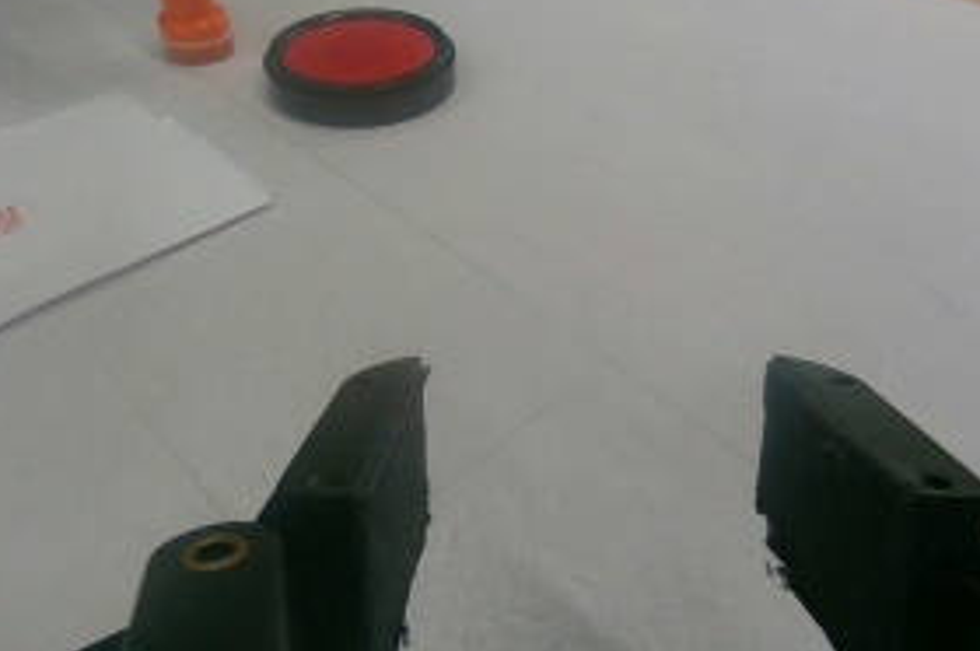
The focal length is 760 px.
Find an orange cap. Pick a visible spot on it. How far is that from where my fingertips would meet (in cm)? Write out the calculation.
Where the fingertips would meet: pixel (587, 418), depth ~ 11.2 cm
Orange cap: pixel (190, 19), depth ~ 28.3 cm
Forward = object depth - fingertip depth = 28.3 - 11.2 = 17.1 cm
Right of the fingertips ~ -13.5 cm
Down from the fingertips ~ -13.9 cm
Total distance = sqrt(forward**2 + right**2 + down**2) = sqrt(17.1**2 + (-13.5)**2 + (-13.9)**2) = 25.8 cm
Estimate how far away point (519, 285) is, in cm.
20.8
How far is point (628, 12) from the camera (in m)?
0.33
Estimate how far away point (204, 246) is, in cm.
21.6
